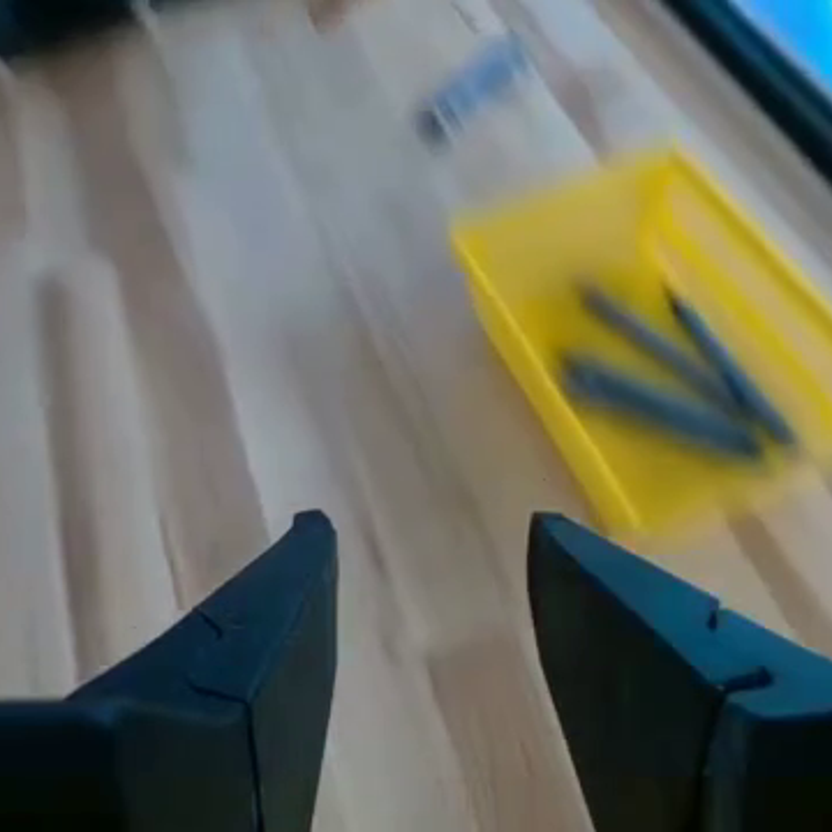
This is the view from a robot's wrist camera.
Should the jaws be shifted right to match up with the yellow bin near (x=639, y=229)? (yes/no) Yes
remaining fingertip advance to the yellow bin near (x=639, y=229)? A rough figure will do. 26 cm
